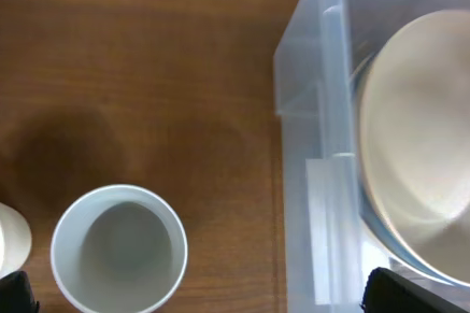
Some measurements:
Operator: What distance is the white bowl at x=454, y=103 from the camera at? Answer in metres. Use a full sentence.
Robot: From the lens, the white bowl at x=454, y=103 is about 0.311 m away.
Operator: How far to the left or right of where the gripper is pointing is the white bowl at x=454, y=103? Answer in metres. Use a full sentence.
Robot: The side offset from the fingertips to the white bowl at x=454, y=103 works out to 0.226 m to the right.
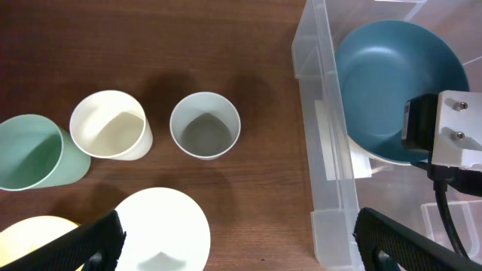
Operator: What distance is the white plate at x=161, y=215 from the camera at? Answer in metres. Use a full sentence.
Robot: From the lens, the white plate at x=161, y=215 is about 0.309 m away.
Operator: How far to the left or right of where the gripper is pointing is the green cup at x=44, y=162? Answer in metres. Use a full sentence.
Robot: The side offset from the fingertips to the green cup at x=44, y=162 works out to 0.253 m to the left.
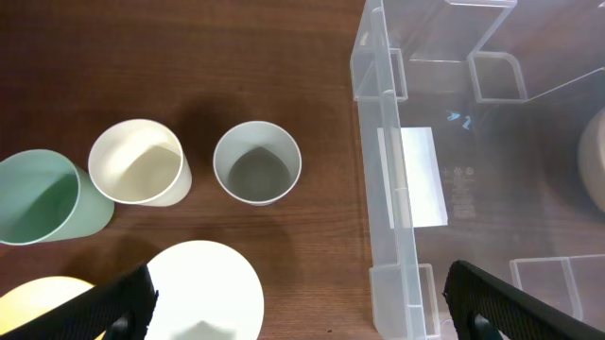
Operator: What distance is the white plate at x=211, y=303 from the camera at? Answer in metres. Use a full sentence.
Robot: From the lens, the white plate at x=211, y=303 is about 0.310 m away.
Operator: How far to the left or right of where the gripper is pointing is the green cup at x=55, y=209? Answer in metres. Use a full sentence.
Robot: The side offset from the fingertips to the green cup at x=55, y=209 works out to 0.254 m to the left.
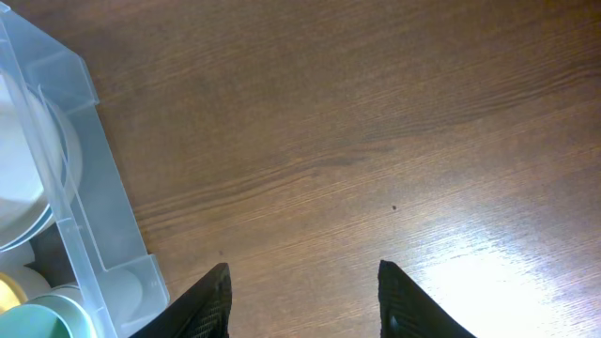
Operator: What distance is the container at x=59, y=89 from the camera at? Answer in metres. Use a full sentence.
Robot: From the lens, the container at x=59, y=89 is about 0.360 m away.
Operator: How far to the left or right of where the gripper is pointing is the container at x=59, y=89? Answer in metres. Use a full sentence.
Robot: The side offset from the fingertips to the container at x=59, y=89 works out to 0.286 m to the left.
